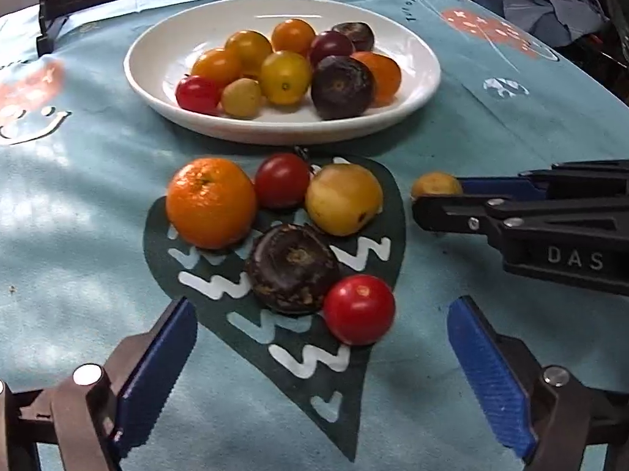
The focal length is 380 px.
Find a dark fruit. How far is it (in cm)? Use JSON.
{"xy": [291, 267], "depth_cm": 16.2}
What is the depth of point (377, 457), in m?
0.12
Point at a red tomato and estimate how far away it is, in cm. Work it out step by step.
Pixel: (281, 180)
Edges: (280, 153), (284, 209)
Size in the image = √((284 - 280)² + (209 - 153)²) = 56 px
True size ≈ 3.0 cm
Depth = focal length · true size / size in the image = 380 · 3.0 / 56 = 20.4 cm
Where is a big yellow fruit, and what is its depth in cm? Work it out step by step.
Pixel: (342, 200)
Edges: (314, 222), (371, 172)
Size in the image = √((371 - 314)² + (222 - 172)²) = 76 px
True size ≈ 3.9 cm
Depth = focal length · true size / size in the image = 380 · 3.9 / 76 = 19.5 cm
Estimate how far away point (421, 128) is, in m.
0.27
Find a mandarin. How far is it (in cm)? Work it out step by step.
Pixel: (212, 203)
Edges: (183, 167), (241, 240)
Size in the image = √((241 - 183)² + (240 - 167)²) = 93 px
True size ≈ 4.5 cm
Depth = focal length · true size / size in the image = 380 · 4.5 / 93 = 18.4 cm
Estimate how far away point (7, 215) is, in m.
0.18
